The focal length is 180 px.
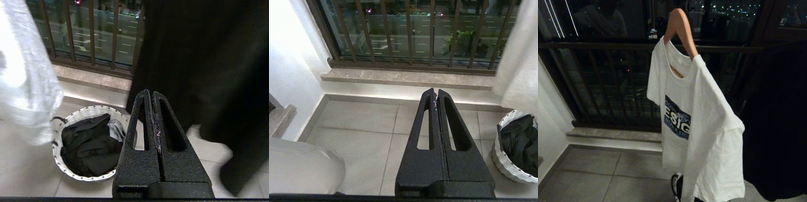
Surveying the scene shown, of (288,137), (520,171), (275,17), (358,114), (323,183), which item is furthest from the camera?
(358,114)

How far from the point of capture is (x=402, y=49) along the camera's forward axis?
1.168 metres

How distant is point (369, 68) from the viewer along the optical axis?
1274 millimetres

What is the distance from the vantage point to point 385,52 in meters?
1.210

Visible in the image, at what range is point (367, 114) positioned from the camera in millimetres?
1393

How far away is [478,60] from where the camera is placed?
44.89 inches

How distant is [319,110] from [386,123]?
1.671 feet

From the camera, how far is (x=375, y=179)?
1.102 m

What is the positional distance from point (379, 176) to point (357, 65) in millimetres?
735

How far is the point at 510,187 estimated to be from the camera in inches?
39.13

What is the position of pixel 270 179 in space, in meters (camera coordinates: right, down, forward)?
(-0.319, 0.190, 0.468)

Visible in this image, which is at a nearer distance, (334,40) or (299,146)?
(299,146)

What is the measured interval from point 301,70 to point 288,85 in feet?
0.429

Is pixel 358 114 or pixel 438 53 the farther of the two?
pixel 358 114

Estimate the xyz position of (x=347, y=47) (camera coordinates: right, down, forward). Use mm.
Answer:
(-372, -362, 1272)

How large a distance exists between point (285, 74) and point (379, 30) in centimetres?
59.5

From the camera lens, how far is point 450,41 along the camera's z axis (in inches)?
42.04

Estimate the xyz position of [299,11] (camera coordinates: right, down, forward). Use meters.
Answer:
(-0.549, -0.477, 1.030)

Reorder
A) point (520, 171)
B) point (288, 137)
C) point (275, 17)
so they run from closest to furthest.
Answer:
point (520, 171) < point (275, 17) < point (288, 137)

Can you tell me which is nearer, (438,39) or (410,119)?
(438,39)

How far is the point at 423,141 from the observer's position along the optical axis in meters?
1.215

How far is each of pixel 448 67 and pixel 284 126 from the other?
1039 mm

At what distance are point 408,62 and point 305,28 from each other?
618mm
